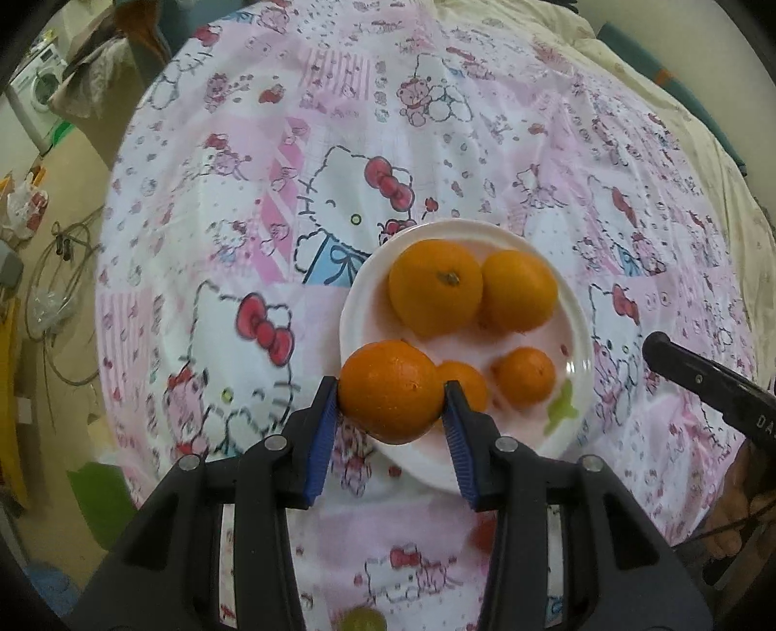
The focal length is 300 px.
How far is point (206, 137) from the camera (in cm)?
19.7
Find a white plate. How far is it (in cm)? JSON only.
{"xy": [367, 318], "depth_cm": 19.0}
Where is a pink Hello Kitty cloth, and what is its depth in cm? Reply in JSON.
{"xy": [303, 132], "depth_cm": 22.9}
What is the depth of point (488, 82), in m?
0.315
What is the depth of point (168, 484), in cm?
5.2
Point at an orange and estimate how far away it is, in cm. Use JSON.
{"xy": [435, 279], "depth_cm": 17.1}
